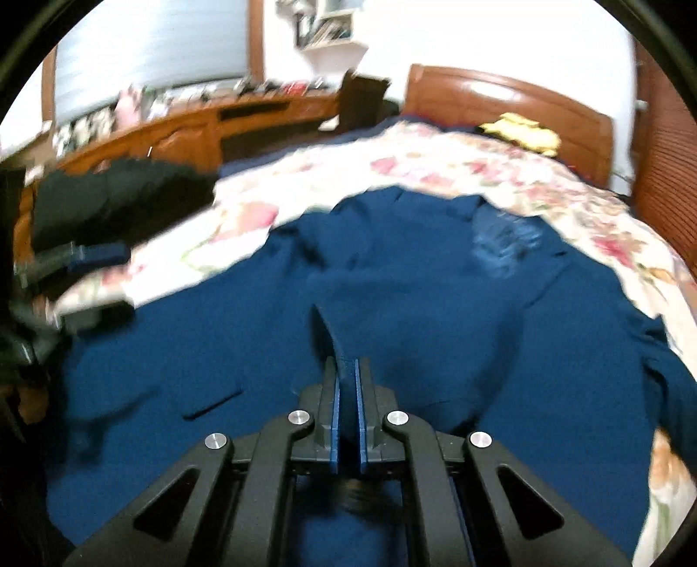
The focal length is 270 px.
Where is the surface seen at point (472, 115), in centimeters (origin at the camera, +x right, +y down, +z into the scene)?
(76.9, -109.5, 121.2)

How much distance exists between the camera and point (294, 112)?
1286 millimetres

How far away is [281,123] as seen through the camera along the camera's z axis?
1.265 meters

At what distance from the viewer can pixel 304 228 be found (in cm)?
28.6

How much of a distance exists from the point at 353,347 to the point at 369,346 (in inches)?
0.42

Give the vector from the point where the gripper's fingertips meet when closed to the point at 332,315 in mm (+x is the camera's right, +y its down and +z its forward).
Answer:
(-11, -23, 74)

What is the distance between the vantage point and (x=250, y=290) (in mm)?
234

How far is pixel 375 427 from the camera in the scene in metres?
0.075

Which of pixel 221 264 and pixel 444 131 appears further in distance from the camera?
pixel 444 131

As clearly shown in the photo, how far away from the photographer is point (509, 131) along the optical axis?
1.023 metres

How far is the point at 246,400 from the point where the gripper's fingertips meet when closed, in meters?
0.073

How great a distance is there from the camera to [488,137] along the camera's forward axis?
1.093 metres

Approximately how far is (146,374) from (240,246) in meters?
0.192

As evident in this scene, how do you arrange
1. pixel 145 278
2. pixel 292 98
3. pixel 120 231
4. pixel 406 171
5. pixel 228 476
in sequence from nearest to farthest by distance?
1. pixel 228 476
2. pixel 145 278
3. pixel 120 231
4. pixel 406 171
5. pixel 292 98

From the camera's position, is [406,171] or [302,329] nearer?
[302,329]

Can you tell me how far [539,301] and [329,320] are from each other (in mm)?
215

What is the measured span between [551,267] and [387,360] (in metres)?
0.266

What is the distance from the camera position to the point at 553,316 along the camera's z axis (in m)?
0.209

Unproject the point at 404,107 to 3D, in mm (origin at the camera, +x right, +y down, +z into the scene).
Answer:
(391, -1258, 1427)

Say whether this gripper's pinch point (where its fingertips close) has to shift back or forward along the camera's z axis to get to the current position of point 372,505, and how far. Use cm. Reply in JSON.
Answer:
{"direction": "back", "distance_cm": 2.4}

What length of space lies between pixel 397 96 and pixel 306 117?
690 mm

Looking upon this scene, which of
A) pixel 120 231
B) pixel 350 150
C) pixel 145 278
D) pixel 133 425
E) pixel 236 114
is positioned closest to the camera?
pixel 133 425

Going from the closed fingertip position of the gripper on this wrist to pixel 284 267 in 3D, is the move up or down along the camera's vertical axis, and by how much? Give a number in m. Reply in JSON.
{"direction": "up", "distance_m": 0.066}

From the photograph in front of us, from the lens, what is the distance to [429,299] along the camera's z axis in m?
0.220

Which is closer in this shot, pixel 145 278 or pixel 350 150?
pixel 145 278

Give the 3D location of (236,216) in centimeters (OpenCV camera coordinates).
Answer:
(-16.4, -12.3, 37.2)

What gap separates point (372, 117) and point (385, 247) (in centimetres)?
135.2
